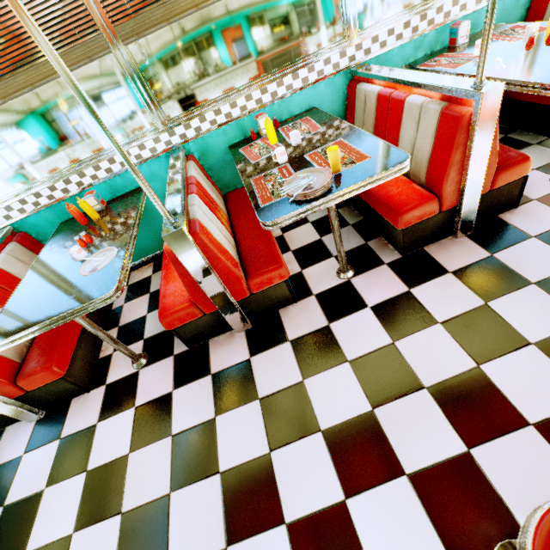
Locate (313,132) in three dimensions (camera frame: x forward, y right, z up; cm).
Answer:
(242, 34, 125)

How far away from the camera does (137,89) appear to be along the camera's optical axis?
246 centimetres

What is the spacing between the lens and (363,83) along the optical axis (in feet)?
8.54

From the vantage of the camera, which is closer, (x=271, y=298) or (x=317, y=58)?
(x=271, y=298)

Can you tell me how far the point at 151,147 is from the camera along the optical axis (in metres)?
2.76

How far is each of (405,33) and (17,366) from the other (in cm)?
461

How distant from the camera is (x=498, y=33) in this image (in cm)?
262

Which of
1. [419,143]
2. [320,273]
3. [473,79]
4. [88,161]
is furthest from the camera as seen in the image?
[88,161]

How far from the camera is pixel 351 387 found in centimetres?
176

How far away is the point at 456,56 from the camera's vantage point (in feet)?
8.39

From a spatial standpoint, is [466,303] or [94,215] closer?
[466,303]

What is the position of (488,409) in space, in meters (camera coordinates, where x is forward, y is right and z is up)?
(1.46, 1.14, -0.71)

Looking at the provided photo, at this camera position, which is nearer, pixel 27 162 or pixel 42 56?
pixel 42 56

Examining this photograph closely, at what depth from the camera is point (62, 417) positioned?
7.70 feet

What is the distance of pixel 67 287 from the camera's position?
1944 millimetres

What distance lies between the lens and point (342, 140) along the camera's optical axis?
83.7 inches

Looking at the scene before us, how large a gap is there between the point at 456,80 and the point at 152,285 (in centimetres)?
330

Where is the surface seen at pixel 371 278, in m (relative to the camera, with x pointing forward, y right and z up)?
(2.29, 0.81, -0.03)

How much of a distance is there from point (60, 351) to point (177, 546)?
171 centimetres

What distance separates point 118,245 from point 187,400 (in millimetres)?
1310

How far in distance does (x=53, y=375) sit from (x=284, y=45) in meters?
3.47

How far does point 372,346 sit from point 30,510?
2.60m

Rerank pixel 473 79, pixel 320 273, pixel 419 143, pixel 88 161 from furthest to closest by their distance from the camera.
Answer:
1. pixel 88 161
2. pixel 320 273
3. pixel 419 143
4. pixel 473 79
